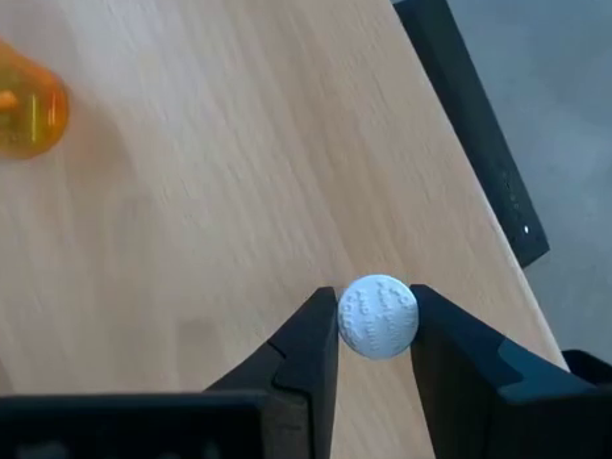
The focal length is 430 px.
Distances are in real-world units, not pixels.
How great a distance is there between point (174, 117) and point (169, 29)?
1.34 inches

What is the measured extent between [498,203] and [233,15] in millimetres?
617

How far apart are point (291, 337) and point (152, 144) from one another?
0.392ft

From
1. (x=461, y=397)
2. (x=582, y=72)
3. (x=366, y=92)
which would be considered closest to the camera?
(x=461, y=397)

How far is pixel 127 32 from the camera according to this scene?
16.8 centimetres

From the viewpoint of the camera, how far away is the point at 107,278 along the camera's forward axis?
6.65 inches

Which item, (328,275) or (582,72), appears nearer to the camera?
(328,275)

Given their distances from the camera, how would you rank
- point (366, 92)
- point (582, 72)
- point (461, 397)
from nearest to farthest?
point (461, 397), point (366, 92), point (582, 72)

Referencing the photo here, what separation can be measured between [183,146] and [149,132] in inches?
0.56

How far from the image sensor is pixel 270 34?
0.166 meters

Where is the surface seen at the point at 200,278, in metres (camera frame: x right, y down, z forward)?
(-0.040, 0.019, 0.167)

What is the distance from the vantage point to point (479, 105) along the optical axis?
702 millimetres

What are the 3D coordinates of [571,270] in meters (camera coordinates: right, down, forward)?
(0.731, 0.112, 1.118)

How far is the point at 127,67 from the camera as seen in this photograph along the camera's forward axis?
0.169 m

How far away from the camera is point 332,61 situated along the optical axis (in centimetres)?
16.4

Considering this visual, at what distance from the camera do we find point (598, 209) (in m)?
1.114

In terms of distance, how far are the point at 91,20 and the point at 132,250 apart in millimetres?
90

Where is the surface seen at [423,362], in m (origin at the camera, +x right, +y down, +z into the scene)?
(0.025, 0.028, 0.088)

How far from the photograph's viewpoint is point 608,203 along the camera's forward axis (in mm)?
1112

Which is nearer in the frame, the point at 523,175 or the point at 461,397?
the point at 461,397

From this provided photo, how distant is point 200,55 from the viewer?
167 millimetres

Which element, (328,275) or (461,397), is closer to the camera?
(461,397)

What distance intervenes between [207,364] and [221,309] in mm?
22
